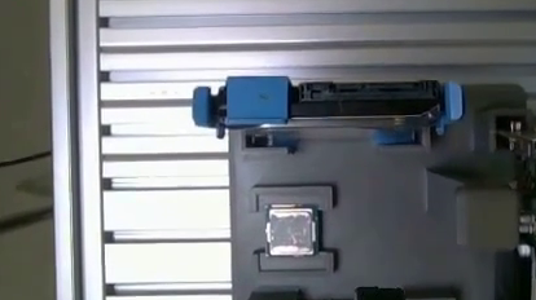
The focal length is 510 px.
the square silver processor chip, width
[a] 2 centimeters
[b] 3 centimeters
[b]
